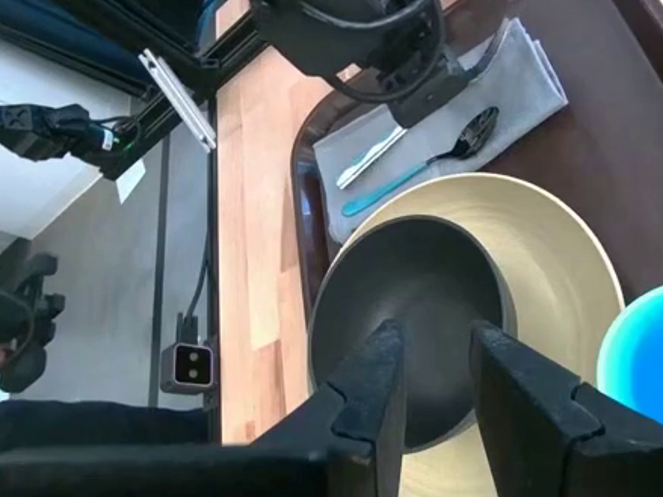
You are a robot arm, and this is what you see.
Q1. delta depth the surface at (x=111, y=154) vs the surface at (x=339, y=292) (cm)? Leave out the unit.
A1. 51.2

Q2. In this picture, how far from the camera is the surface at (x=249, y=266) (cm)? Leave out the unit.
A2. 57.8

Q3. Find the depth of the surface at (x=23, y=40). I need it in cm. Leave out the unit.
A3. 282.1

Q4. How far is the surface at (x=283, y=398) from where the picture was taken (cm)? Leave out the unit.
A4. 47.9

